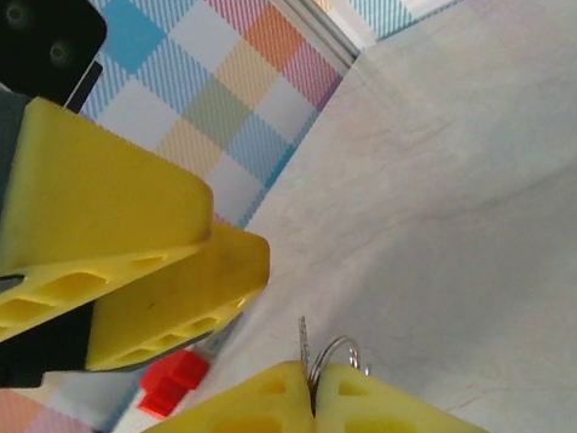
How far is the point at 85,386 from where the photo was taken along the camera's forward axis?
662 millimetres

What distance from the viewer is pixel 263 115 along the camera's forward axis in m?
0.792

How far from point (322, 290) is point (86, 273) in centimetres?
35.8

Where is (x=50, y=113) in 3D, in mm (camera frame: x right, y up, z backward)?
(-43, 19, -86)

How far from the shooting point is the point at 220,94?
75.8 cm

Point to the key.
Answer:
(304, 342)

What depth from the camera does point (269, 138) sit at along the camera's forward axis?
0.797 meters

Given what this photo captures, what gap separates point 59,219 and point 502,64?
0.458 m

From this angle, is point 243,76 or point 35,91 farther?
point 243,76

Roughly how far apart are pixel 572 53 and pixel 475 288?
222 millimetres

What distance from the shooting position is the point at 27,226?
79 millimetres

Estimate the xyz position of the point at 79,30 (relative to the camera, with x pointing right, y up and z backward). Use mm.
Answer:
(-72, 64, -164)

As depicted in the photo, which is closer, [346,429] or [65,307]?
[346,429]

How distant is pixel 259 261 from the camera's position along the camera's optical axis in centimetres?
14.0

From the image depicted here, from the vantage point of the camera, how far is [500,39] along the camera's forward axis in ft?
1.565

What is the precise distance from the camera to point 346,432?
0.069 meters

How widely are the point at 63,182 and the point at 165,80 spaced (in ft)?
2.224

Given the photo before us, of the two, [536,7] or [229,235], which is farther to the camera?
[536,7]
